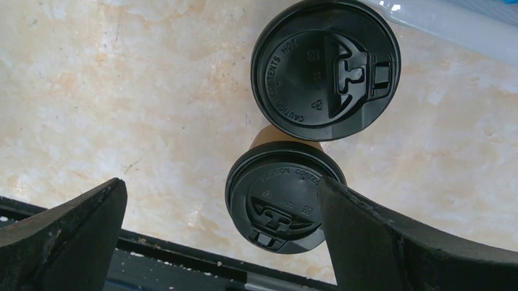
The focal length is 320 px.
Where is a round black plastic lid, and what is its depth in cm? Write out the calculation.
Location: (327, 49)
Edge pixels: (251, 68), (399, 68)
Size in the image = 399 − 251 = 148 px
Physical size ≈ 8.5 cm
Distance = focal length × physical size / size in the image = 320 × 8.5 / 148 = 18.4 cm
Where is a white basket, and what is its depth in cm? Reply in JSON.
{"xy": [494, 27], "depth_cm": 16.1}
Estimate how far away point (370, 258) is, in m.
0.10
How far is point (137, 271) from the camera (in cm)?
42.5
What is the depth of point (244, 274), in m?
0.40
